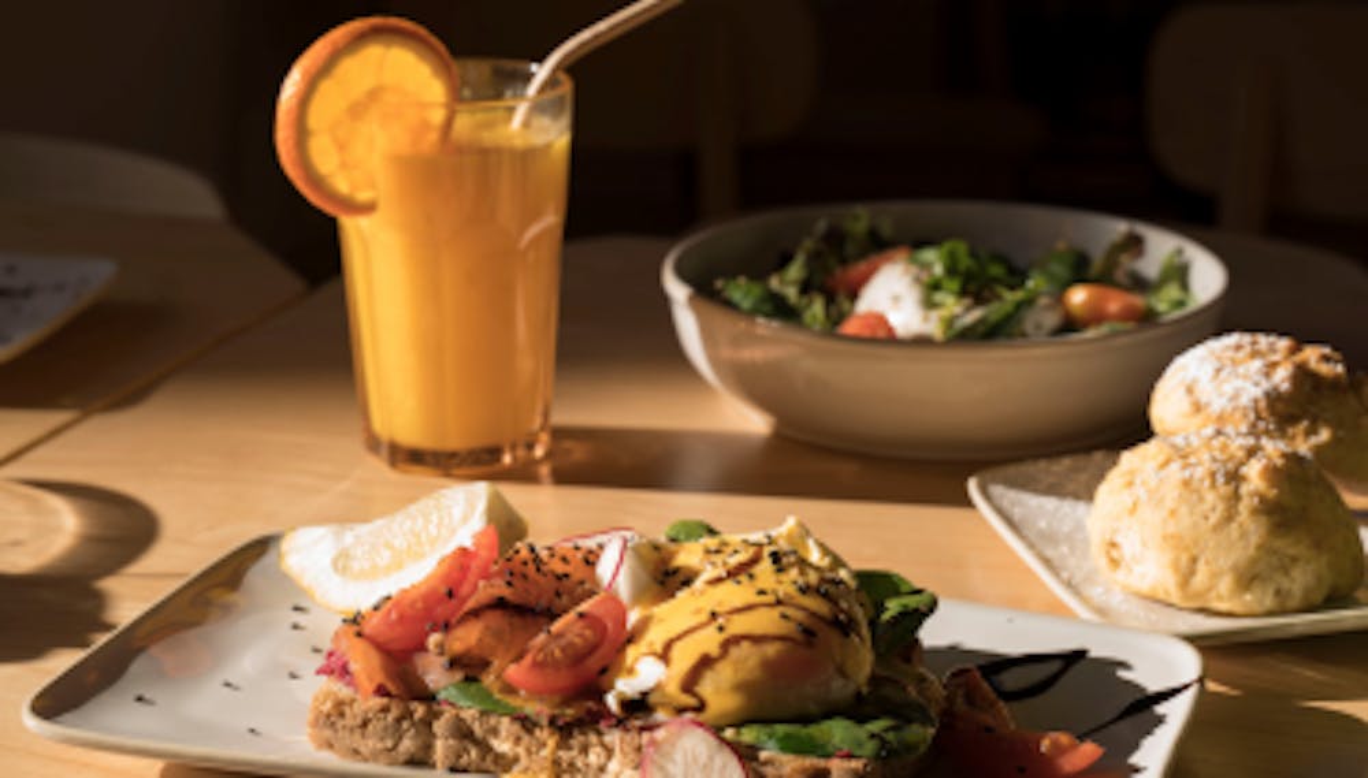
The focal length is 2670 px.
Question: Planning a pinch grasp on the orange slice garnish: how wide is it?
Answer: 2.7 inches

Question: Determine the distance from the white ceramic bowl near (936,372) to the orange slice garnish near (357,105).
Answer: 8.4 inches

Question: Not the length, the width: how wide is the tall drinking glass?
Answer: 2.9 inches

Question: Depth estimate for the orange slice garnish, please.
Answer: 34.8 inches

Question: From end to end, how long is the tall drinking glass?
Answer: 5.6 inches

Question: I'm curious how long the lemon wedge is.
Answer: 2.7 inches

